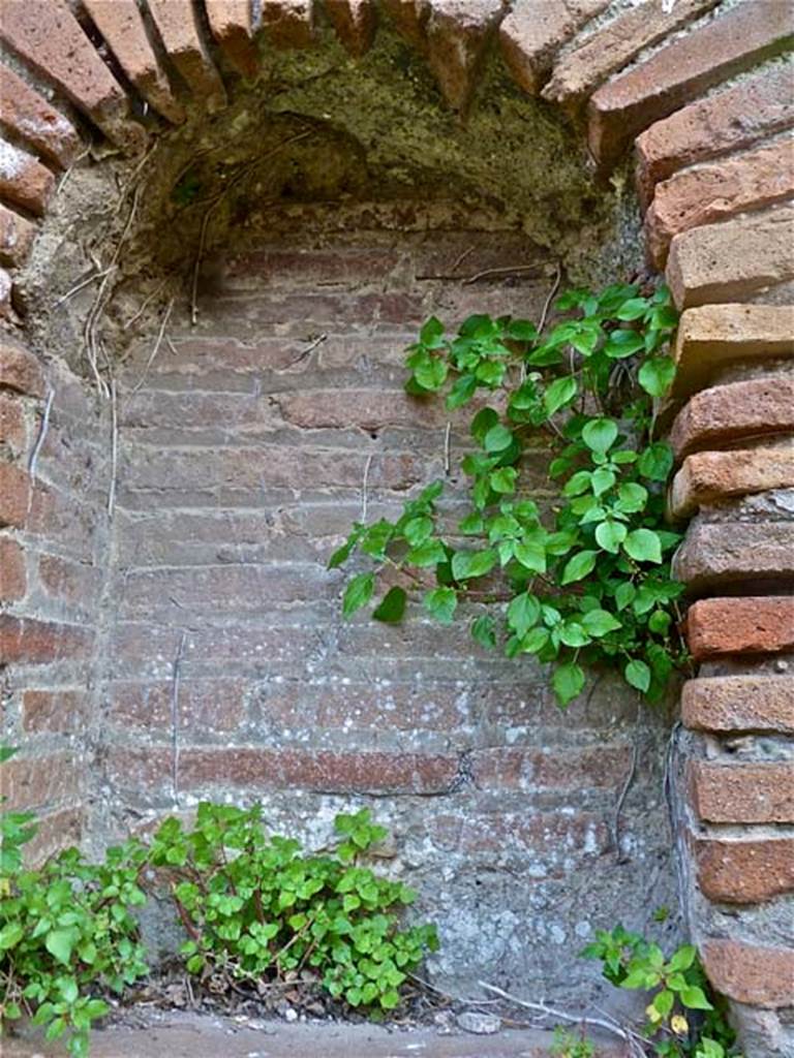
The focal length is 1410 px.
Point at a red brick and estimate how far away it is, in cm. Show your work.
Pixel: (287, 769)
Endpoints: (109, 766), (455, 773)
Span in pixels = sqrt((455 - 109)**2 + (773 - 766)**2) = 346 px
Real span ~ 28.9 cm
Distance from the camera = focal length * real span / span in pixels = 1410 * 28.9 / 346 = 117.8 cm
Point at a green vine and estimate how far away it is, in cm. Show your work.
Pixel: (591, 516)
Endpoints: (560, 703), (570, 290)
Span in pixels = sqrt((570 - 560)**2 + (703 - 290)**2) = 413 px
Real span ~ 33.1 cm
Distance from the camera = focal length * real span / span in pixels = 1410 * 33.1 / 413 = 113.0 cm
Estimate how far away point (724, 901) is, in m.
0.956
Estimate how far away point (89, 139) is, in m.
1.117
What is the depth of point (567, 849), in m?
1.147
